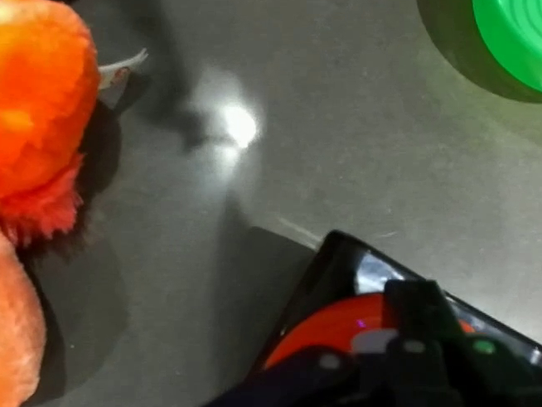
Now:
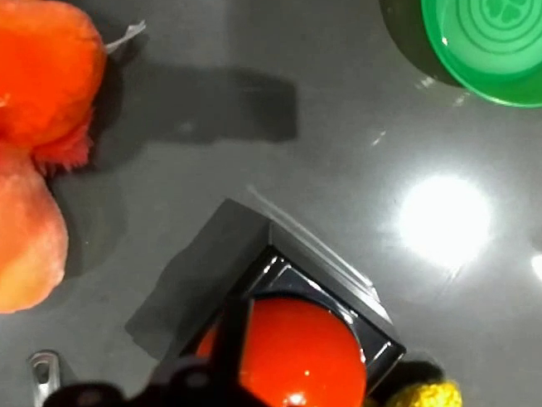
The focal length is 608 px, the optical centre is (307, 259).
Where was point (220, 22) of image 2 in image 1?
[238, 55]
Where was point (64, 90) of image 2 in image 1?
[44, 100]
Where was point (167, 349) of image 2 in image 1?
out of view
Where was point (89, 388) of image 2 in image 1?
on the gripper
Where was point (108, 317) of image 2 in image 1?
out of view
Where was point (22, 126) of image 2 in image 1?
out of view
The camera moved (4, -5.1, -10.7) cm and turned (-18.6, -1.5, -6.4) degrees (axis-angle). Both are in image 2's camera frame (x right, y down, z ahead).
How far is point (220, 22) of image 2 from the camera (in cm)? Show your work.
In image 1: (238, 55)
Lens distortion: small
Corrected for the turn = (238, 55) rotated by (18.6, 1.5, 6.4) degrees = (283, -208)
Parallax in y = -208 - 22 = -230 px
Pixels from centre = -208 - 259 = -467 px
Depth = (focal length * move down - pixels from centre * move ahead) / parallax = (608 * (-5.1) - (-467) * (-10.7)) / (-230) = (-3100.8 - 4996.9) / (-230) = -8097.7 / (-230) = 35.2 cm
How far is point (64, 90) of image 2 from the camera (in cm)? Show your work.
In image 1: (44, 100)
Lens distortion: small
Corrected for the turn = (44, 100) rotated by (18.6, 1.5, 6.4) degrees = (56, -170)
Parallax in y = -170 - 90 = -260 px
Pixels from centre = -170 - 259 = -429 px
Depth = (focal length * move down - pixels from centre * move ahead) / parallax = (608 * (-5.1) - (-429) * (-10.7)) / (-260) = (-3100.8 - 4590.3) / (-260) = -7691.1 / (-260) = 29.6 cm
